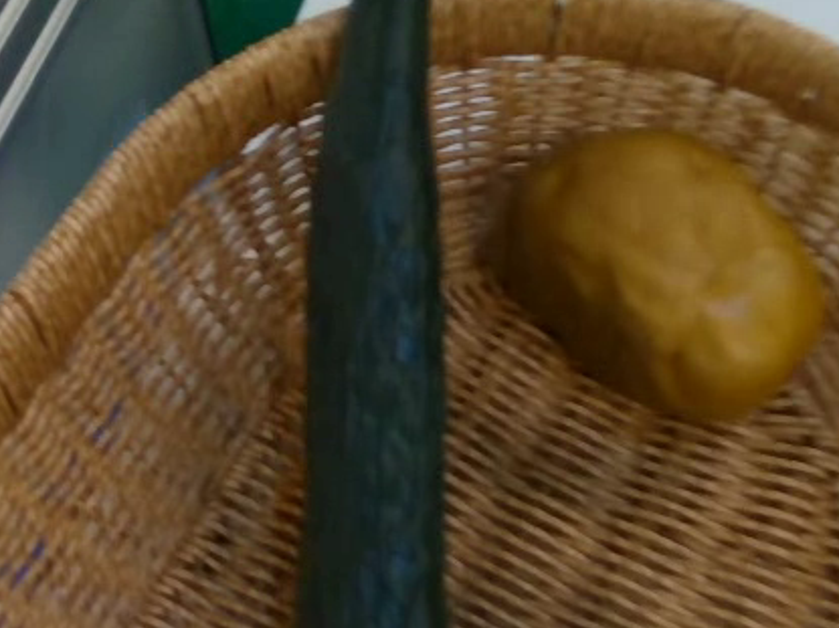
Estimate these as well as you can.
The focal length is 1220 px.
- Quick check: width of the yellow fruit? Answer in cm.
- 8.6 cm.
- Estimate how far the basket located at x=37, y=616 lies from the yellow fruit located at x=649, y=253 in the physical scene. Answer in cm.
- 18.1 cm.
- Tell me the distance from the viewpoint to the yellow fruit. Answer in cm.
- 30.7 cm.
